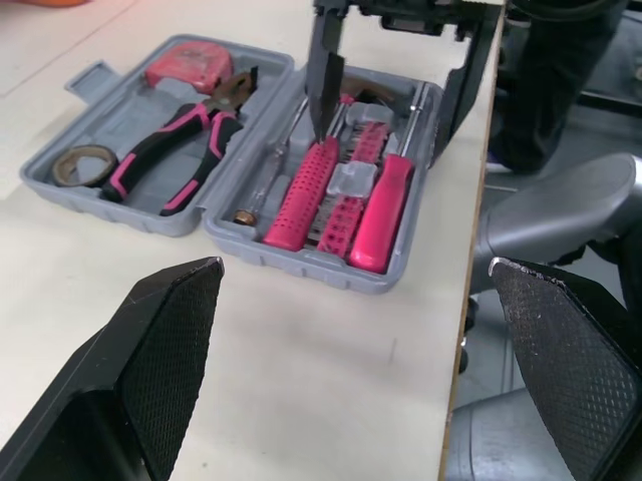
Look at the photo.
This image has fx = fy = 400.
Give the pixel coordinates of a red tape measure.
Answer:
(190,65)
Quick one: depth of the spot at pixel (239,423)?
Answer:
17.6 cm
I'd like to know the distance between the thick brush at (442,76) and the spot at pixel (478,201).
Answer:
not visible
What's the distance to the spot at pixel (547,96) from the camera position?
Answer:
94.6 cm
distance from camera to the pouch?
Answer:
not visible
